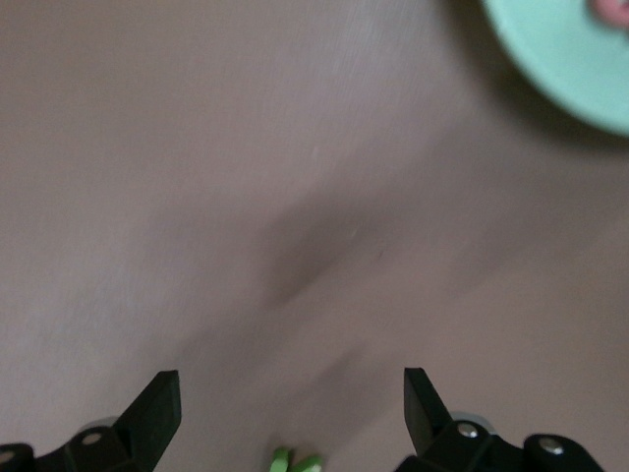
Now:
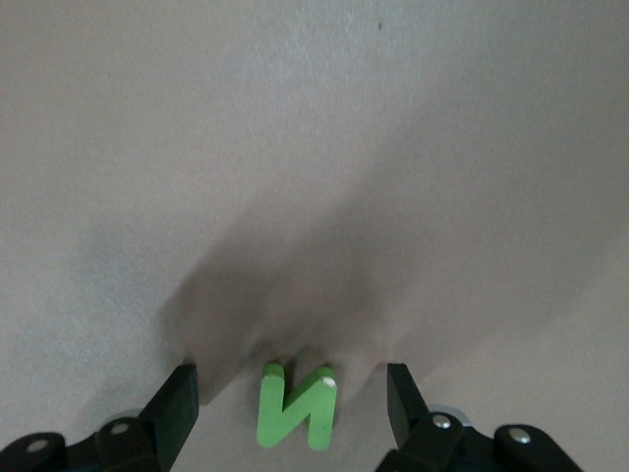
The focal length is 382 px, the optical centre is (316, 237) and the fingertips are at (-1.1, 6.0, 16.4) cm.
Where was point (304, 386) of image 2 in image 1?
[299, 469]
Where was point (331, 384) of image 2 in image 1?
[317, 471]
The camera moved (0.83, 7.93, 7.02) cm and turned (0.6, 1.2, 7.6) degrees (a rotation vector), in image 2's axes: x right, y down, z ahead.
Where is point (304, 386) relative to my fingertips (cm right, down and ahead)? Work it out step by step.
Match in image 1: (299, 469)
Lens distortion: small
Without the rotation = (299, 469) rotated by (-0.6, -1.2, -7.6) degrees = (322, 475)
Shift in y = 475 − 386 = 89 px
Pixels from centre = 475 − 237 = 238 px
Depth = (focal length × move down − pixels from centre × move ahead) ÷ shift = (382 × 7.93 − 238 × 7.02) ÷ 89 = (3029.26 − 1670.76) ÷ 89 = 1358.5 ÷ 89 = 15.3 cm
Right of the camera = (x − centre x) × depth ÷ focal length = (304 − 316) × 15.3 ÷ 382 = -0.5 cm
Down from the camera = (y − centre y) × depth ÷ focal length = (386 − 237) × 15.3 ÷ 382 = 6.0 cm
From the fingertips = (right, down, depth) − fingertips = (-0.5, 6.0, 15.3) − (-1.1, 6.0, 16.4) = (0.6, 0.0, -1.1) cm
Would closing now pinch that exact spot? yes
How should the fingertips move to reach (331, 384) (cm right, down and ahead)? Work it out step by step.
Match in image 1: (317, 471)
Lens distortion: small
Without the rotation = (317, 471) rotated by (-0.6, -1.2, -7.6) degrees = (340, 475)
Shift in y = 475 − 384 = 91 px
Pixels from centre = 475 − 237 = 238 px
Depth = (focal length × move down − pixels from centre × move ahead) ÷ shift = (382 × 7.93 − 238 × 7.02) ÷ 91 = (3029.26 − 1670.76) ÷ 91 = 1358.5 ÷ 91 = 14.9 cm
Right of the camera = (x − centre x) × depth ÷ focal length = (331 − 316) × 14.9 ÷ 382 = 0.6 cm
Down from the camera = (y − centre y) × depth ÷ focal length = (384 − 237) × 14.9 ÷ 382 = 5.7 cm
From the fingertips = (right, down, depth) − fingertips = (0.6, 5.7, 14.9) − (-1.1, 6.0, 16.4) = (1.7, -0.3, -1.5) cm
Would closing now pinch that exact spot? yes
